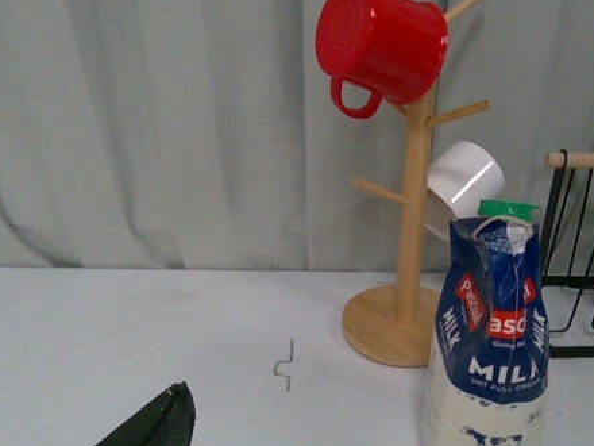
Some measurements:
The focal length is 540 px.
Input: Down or up — which way should the gripper shift in the frame to approach the cup at <380, 38>?
Output: up
Input: Against the cup at <380, 38>, is the wooden mug tree at <389, 318> down or up in the picture?
Output: down
Input: right or left: to end up in the horizontal centre of the frame, which way does the wooden mug tree at <389, 318> move?
Output: left
Input: Is the wooden mug tree at <389, 318> positioned nearer to the camera than the cup at <380, 38>, or farther away from it? Answer with closer or farther.
Output: farther
